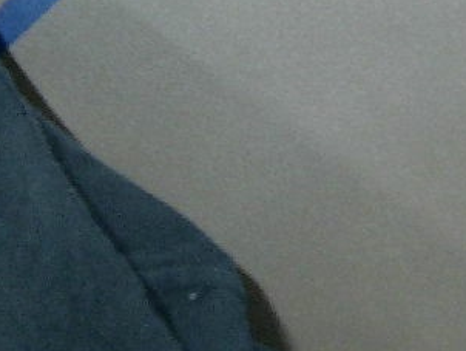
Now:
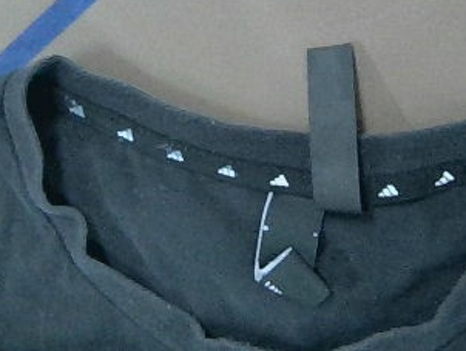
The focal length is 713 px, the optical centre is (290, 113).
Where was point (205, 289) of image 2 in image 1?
out of view
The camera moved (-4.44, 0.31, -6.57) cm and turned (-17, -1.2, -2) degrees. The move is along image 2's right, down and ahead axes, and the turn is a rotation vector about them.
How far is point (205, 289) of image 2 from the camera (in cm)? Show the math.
In image 1: out of view, so can't triangulate
Depth: about 27.0 cm
